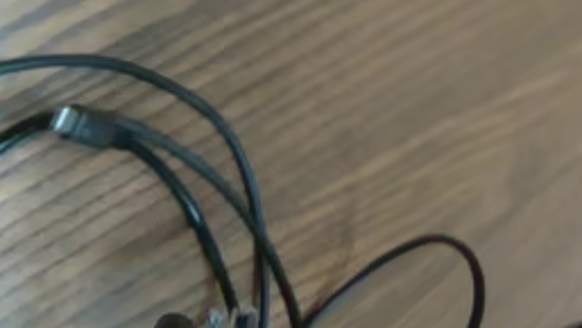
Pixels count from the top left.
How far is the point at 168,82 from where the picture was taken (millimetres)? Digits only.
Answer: 269
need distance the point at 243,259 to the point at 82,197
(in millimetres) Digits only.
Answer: 82
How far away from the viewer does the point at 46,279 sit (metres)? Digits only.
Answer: 0.253
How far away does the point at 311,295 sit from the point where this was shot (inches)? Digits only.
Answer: 13.6
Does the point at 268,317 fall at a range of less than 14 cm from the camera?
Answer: no
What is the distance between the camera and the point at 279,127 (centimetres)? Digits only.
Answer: 31.4
